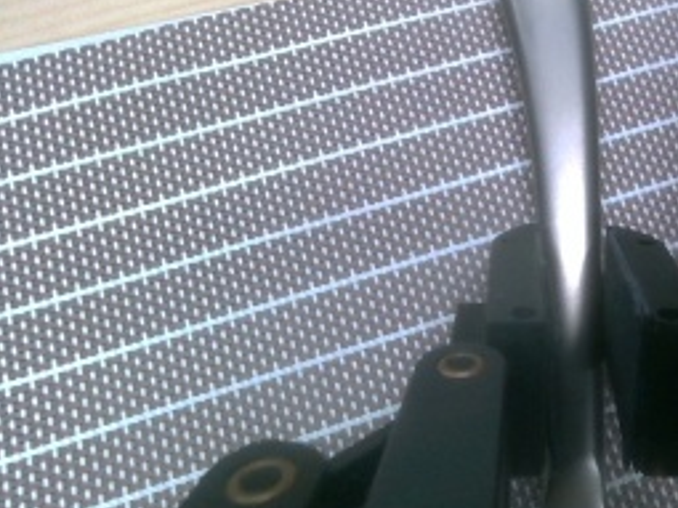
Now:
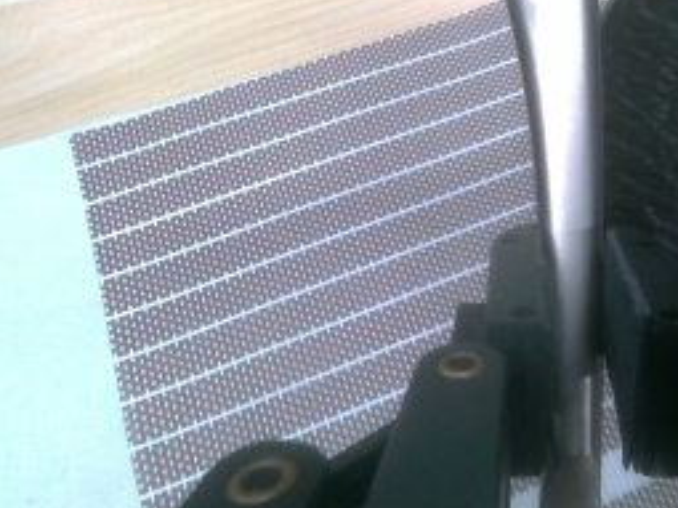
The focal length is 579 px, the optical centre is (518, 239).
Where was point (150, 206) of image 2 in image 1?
[29, 212]
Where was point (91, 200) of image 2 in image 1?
out of view
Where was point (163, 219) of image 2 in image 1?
[50, 236]
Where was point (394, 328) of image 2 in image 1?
hidden
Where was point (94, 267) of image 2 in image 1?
out of view
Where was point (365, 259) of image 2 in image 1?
[372, 329]
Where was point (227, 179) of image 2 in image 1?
[158, 178]
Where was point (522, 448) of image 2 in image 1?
on the gripper
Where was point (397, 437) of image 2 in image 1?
on the gripper
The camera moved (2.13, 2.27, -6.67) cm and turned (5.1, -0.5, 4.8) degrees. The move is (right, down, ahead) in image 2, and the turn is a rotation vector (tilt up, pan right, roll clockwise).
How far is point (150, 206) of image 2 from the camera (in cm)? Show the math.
Match in image 1: (29, 212)
Lens distortion: small
Corrected for the turn = (29, 212) rotated by (-5.1, 0.5, -4.8) degrees = (38, 304)
Disparity in x = 38 - 150 = -112 px
Pixels from centre = 38 - 518 = -480 px
Depth = (focal length * move right - pixels from centre * move ahead) / disparity = (579 * 2.13 - (-480) * (-6.67)) / (-112) = (1233.27 - 3201.6) / (-112) = -1968.33 / (-112) = 17.6 cm
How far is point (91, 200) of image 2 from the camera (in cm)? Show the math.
Match in image 1: out of view, so can't triangulate
Estimated depth ~ 17.6 cm
